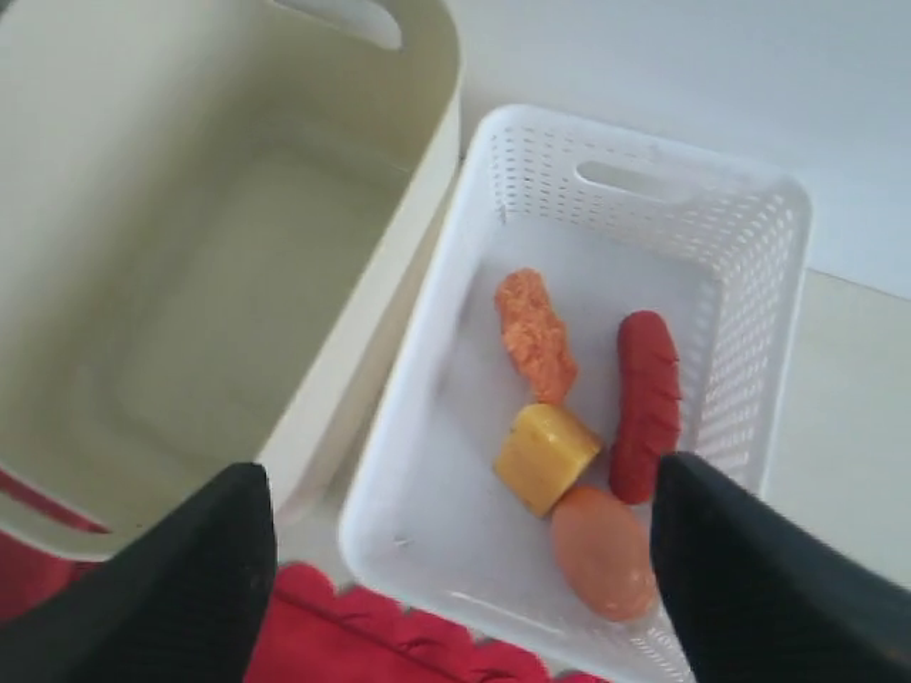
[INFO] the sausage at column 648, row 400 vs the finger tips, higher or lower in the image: Higher.
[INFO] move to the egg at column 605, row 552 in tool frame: Right by 0.066 m; down by 0.131 m; forward by 0.149 m.
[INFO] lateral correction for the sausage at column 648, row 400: Right.
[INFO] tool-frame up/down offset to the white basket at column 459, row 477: Down by 0.124 m.
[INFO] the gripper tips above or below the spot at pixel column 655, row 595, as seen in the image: Above.
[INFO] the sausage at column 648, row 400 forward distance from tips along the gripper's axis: 0.200 m.
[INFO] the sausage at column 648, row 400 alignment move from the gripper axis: Right by 0.095 m; down by 0.083 m.
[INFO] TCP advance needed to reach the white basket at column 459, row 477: 0.197 m.
